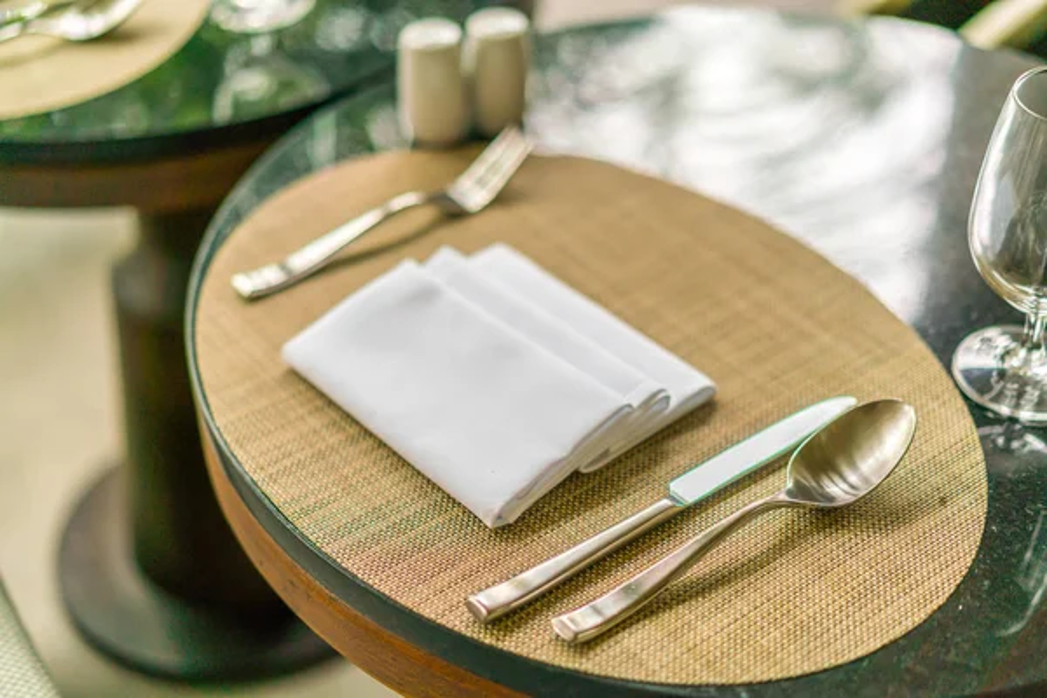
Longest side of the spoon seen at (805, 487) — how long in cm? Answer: 19.7 centimeters
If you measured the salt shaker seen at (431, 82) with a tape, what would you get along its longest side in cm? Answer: 7.4 centimeters
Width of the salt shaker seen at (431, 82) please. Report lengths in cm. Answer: 3.9 centimeters
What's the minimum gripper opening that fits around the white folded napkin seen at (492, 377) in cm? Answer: 12.9 centimeters
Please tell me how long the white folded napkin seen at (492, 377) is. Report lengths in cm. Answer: 20.6 centimeters
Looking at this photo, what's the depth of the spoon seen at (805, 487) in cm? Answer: 89.8 centimeters
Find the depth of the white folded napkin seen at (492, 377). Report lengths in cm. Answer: 94.4 centimeters
